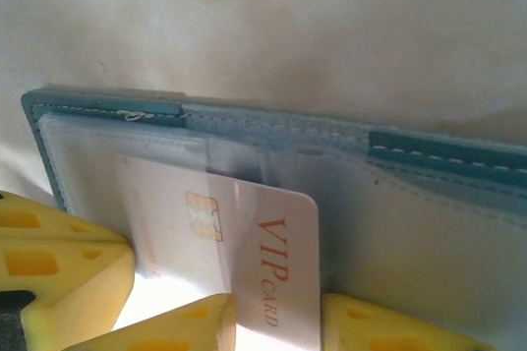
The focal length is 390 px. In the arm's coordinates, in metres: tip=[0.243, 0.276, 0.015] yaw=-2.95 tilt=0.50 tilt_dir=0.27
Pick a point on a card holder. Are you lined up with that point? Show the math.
Card holder: pixel (480, 254)
Going straight down, the gripper lands at: (279, 311)
Offset right in the picture: about 0.038 m
Offset up in the picture: about 0.029 m
Picture right, in the arm's axes = (cos(yaw), sin(yaw)) = (cos(-2.95), sin(-2.95)) = (-0.982, -0.190)
Picture up, in the arm's axes = (-sin(yaw), cos(yaw)) = (0.190, -0.982)
Move = offset right * picture right + offset up * picture up = 0.038 * (-0.982, -0.190) + 0.029 * (0.190, -0.982) = (-0.032, -0.036) m
Goal = tip + move = (0.243, 0.276) + (-0.032, -0.036) = (0.211, 0.240) m
Distance to move = sqrt((-0.032)^2 + (-0.036)^2) = 0.048 m
Lined up (within 0.02 m)? 0.048 >= 0.02, so no
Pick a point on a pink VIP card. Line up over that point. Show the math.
Pink VIP card: pixel (213, 234)
Going straight down, the gripper lands at: (279, 311)
Offset right in the picture: about -0.015 m
Offset up in the picture: about 0.020 m
Picture right, in the arm's axes = (cos(yaw), sin(yaw)) = (cos(-2.95), sin(-2.95)) = (-0.982, -0.190)
Picture up, in the arm's axes = (-sin(yaw), cos(yaw)) = (0.190, -0.982)
Move = offset right * picture right + offset up * picture up = -0.015 * (-0.982, -0.190) + 0.020 * (0.190, -0.982) = (0.019, -0.017) m
Goal = tip + move = (0.243, 0.276) + (0.019, -0.017) = (0.262, 0.259) m
Distance to move = sqrt(0.019^2 + (-0.017)^2) = 0.025 m
Lined up already (within 0.02 m)? 0.025 >= 0.02, so no
